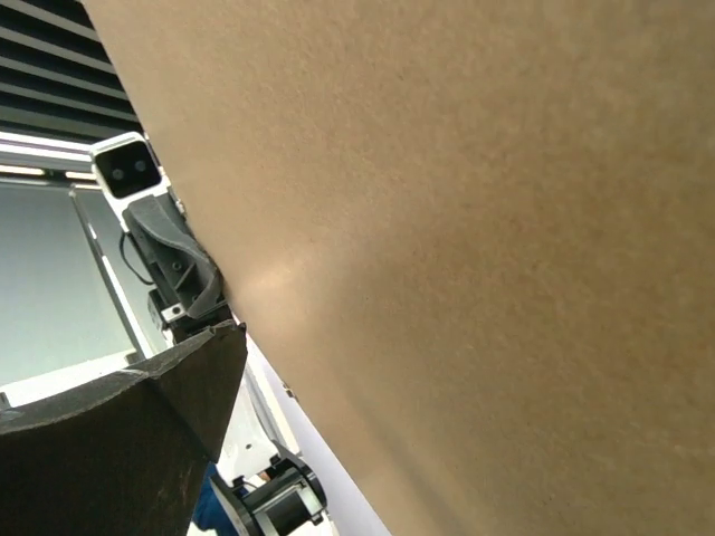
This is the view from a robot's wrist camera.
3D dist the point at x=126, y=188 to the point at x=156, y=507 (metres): 0.4
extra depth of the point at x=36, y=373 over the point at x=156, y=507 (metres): 2.6
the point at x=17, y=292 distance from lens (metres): 2.8
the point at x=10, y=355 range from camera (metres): 2.7
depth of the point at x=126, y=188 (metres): 0.4
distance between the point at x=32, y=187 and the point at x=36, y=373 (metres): 1.2
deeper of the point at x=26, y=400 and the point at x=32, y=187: point at x=32, y=187
